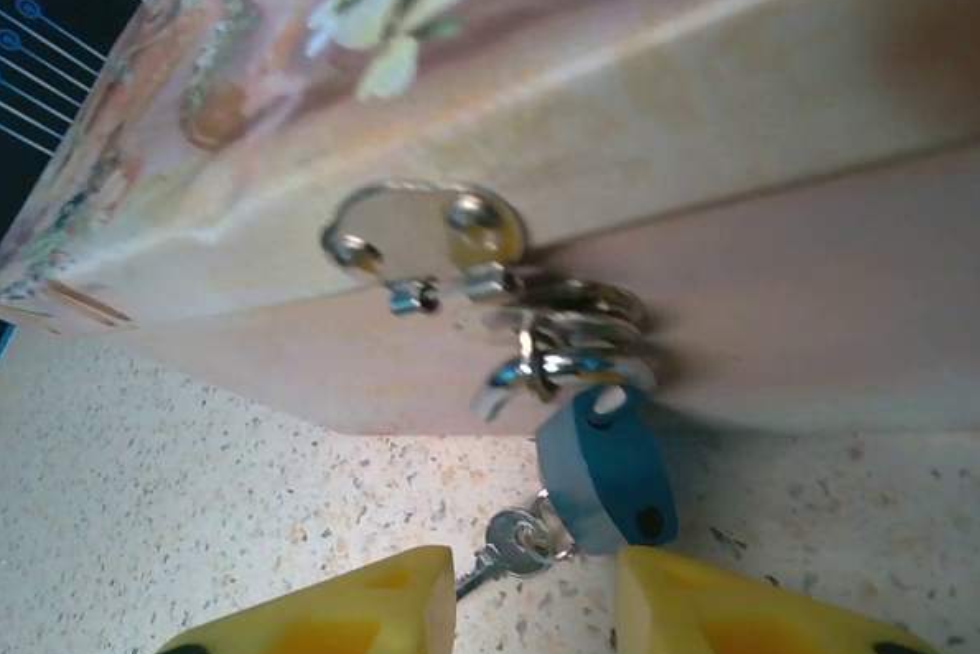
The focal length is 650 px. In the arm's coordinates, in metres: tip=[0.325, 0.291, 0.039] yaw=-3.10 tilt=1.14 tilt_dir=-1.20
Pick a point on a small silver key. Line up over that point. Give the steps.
Small silver key: pixel (516, 551)
Where the gripper would land: (628, 608)
Offset right in the image: about -0.021 m
Offset up in the image: about 0.013 m
Image right, in the arm's axes = (cos(yaw), sin(yaw)) = (cos(-3.10), sin(-3.10)) = (-0.999, -0.042)
Image up, in the arm's axes = (-sin(yaw), cos(yaw)) = (0.042, -0.999)
Move = offset right * image right + offset up * image up = -0.021 * (-0.999, -0.042) + 0.013 * (0.042, -0.999) = (0.022, -0.012) m
New position = tip + move = (0.325, 0.291) + (0.022, -0.012) = (0.347, 0.279) m
Distance to move = sqrt(0.022^2 + (-0.012)^2) = 0.025 m
Lined up to begin with (within 0.02 m)? 0.025 >= 0.02, so no
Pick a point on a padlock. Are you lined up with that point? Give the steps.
Padlock: pixel (605, 476)
Where the gripper would land: (628, 608)
Offset right in the image: about 0.014 m (measured parallel to the ground, though from here the point appears left of the landing spot)
Offset up in the image: about 0.012 m
Image right, in the arm's axes = (cos(yaw), sin(yaw)) = (cos(-3.10), sin(-3.10)) = (-0.999, -0.042)
Image up, in the arm's axes = (-sin(yaw), cos(yaw)) = (0.042, -0.999)
Move = offset right * image right + offset up * image up = 0.014 * (-0.999, -0.042) + 0.012 * (0.042, -0.999) = (-0.013, -0.013) m
New position = tip + move = (0.325, 0.291) + (-0.013, -0.013) = (0.312, 0.278) m
Distance to move = sqrt((-0.013)^2 + (-0.013)^2) = 0.018 m
Lined up (within 0.02 m)? 0.018 < 0.02, so yes
